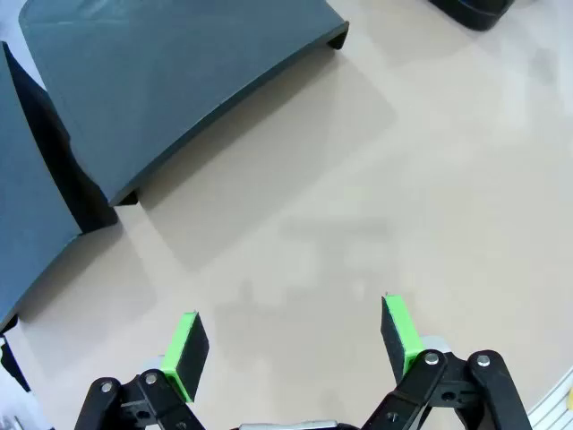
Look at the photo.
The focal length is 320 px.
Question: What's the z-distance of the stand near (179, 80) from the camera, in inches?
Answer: 7.9 inches.

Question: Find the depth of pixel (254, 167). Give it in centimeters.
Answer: 26.0 centimeters.

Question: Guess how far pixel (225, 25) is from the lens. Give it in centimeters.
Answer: 19.6 centimeters.

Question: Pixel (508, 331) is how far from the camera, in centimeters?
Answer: 21.4 centimeters.

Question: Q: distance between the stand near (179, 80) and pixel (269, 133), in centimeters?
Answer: 8.8 centimeters.

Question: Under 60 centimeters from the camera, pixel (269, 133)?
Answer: Yes.

